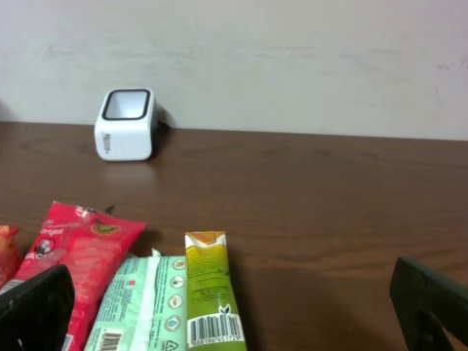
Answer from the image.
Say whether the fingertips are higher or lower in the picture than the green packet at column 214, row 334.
higher

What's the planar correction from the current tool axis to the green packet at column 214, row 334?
left: 0.007 m / down: 0.101 m

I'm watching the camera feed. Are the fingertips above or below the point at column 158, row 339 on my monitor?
above

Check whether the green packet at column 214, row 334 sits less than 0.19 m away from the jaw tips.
yep

